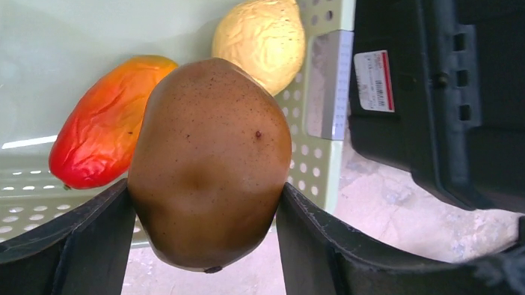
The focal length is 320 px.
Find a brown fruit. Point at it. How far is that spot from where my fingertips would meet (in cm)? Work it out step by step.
Where the fingertips would meet: at (206, 186), depth ≈ 14.8 cm
Brown fruit: at (208, 172), depth ≈ 11.6 cm
Ahead = object depth − fingertip depth = 11.6 − 14.8 = -3.2 cm
Right of the fingertips ≈ 0.2 cm
Down from the fingertips ≈ -1.0 cm
Distance = √(ahead² + right² + down²) = √((-3.2)² + 0.2² + (-1.0)²) = 3.4 cm
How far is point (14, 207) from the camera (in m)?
0.225
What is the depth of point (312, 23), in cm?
25.2
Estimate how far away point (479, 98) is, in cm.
21.0
